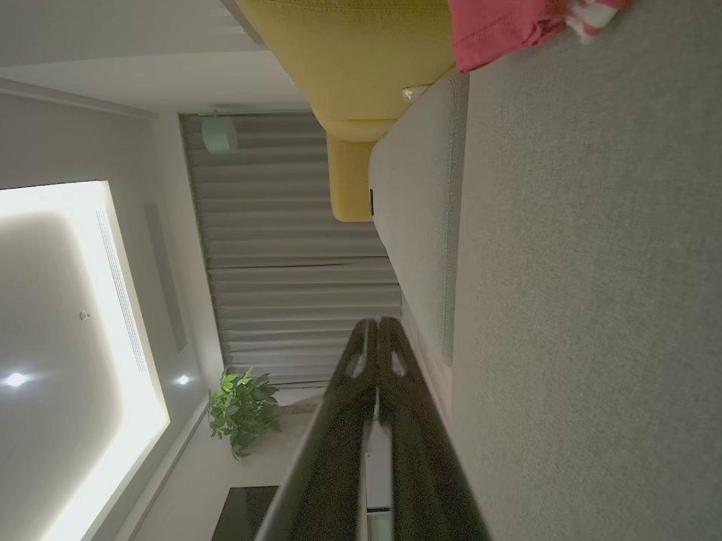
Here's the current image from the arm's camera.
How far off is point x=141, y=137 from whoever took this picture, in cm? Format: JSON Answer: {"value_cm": 345.2}
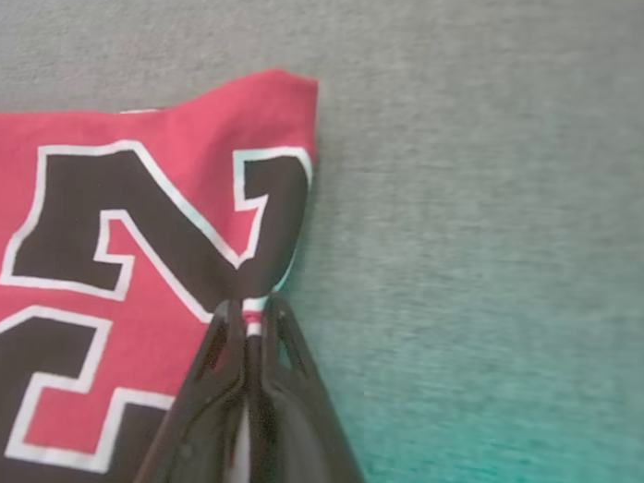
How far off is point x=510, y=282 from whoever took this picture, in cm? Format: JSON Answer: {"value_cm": 9.9}
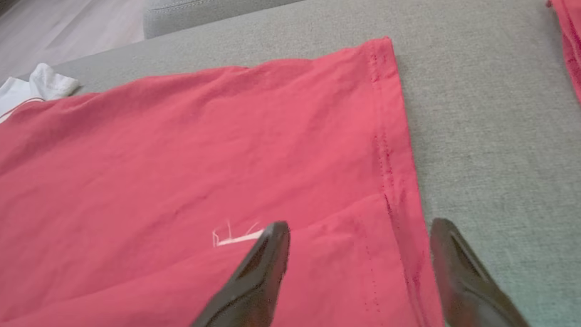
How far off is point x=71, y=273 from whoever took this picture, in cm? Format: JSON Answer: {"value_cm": 18.9}
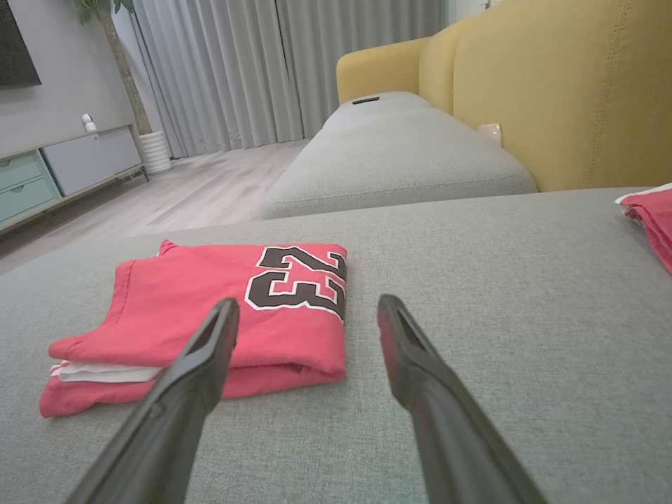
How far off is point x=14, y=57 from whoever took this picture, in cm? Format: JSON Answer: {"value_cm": 209.1}
